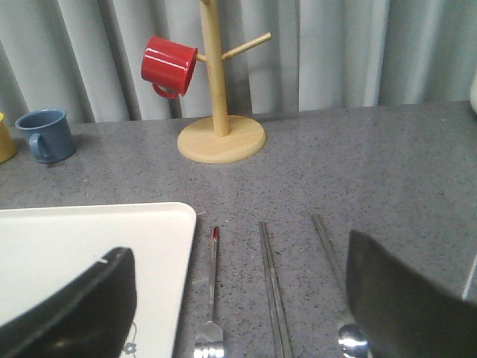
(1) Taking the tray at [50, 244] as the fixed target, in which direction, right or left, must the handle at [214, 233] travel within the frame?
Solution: left
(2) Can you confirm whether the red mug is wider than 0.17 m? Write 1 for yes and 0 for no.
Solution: 0
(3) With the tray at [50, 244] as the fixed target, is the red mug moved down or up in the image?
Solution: down
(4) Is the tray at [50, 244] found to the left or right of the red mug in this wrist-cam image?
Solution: left
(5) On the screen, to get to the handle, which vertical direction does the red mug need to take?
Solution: down
